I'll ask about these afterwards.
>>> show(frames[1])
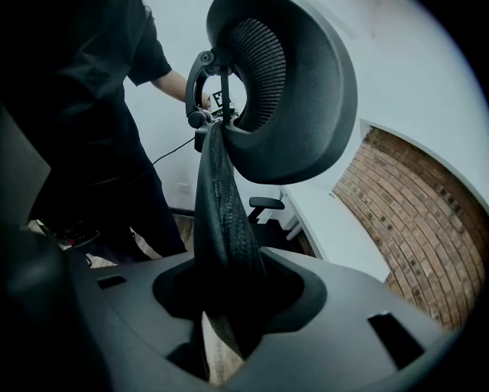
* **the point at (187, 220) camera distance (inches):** 44
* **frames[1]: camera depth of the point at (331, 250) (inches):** 15
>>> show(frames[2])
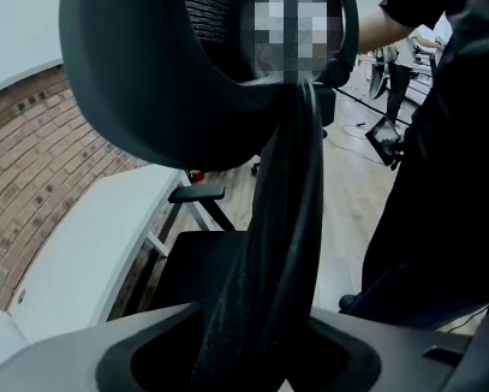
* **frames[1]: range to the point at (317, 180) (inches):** 35
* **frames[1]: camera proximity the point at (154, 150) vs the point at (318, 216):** point at (318, 216)
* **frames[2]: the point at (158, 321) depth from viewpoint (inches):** 3
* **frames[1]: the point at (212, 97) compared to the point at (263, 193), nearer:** point at (212, 97)
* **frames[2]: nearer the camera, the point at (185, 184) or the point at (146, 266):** point at (185, 184)
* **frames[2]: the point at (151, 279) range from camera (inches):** 47
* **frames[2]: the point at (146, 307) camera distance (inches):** 41
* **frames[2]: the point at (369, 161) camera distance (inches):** 64
